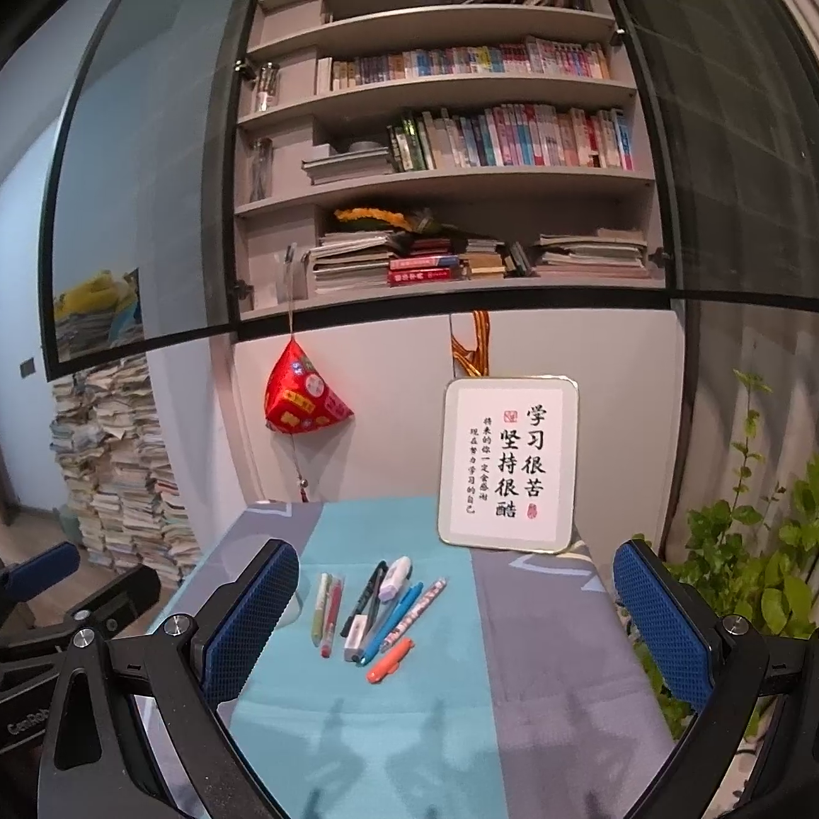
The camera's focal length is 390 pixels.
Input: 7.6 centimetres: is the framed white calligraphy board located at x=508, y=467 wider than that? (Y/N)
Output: Y
